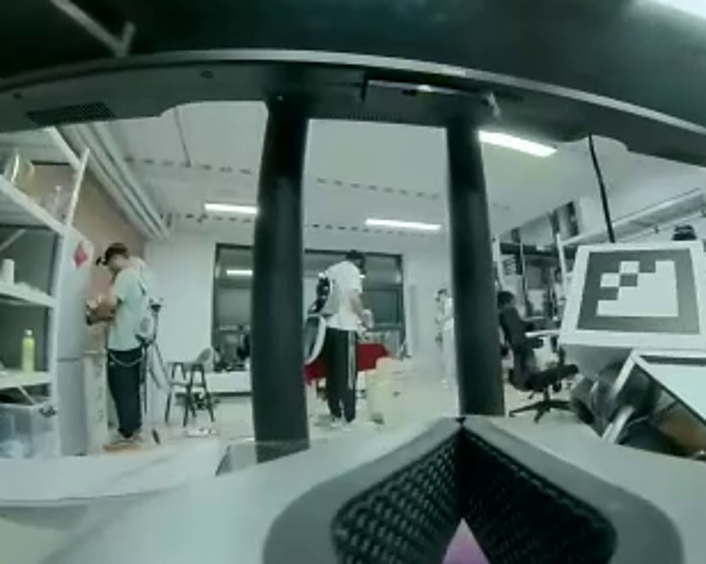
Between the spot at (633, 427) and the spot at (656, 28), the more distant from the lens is the spot at (656, 28).
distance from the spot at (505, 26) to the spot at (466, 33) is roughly 4.9 centimetres
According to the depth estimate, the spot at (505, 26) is 26.1 centimetres from the camera.
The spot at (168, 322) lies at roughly 518.6 centimetres from the camera.
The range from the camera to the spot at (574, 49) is 26.3 centimetres.
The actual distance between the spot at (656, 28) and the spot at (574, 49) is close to 20.9 centimetres.
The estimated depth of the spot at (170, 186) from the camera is 458.2 centimetres.
